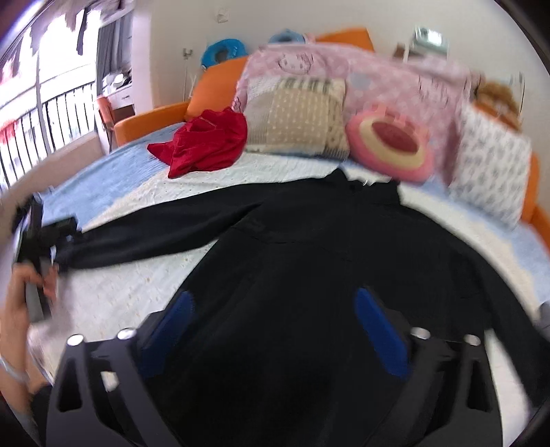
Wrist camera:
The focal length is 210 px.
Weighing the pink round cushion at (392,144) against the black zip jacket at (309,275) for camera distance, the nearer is the black zip jacket.
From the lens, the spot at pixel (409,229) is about 360 mm away.
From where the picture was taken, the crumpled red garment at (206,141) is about 585 mm away.
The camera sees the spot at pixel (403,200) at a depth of 495 mm.
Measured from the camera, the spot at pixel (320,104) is 611 mm away.
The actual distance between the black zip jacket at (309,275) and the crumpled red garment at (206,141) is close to 521 mm.
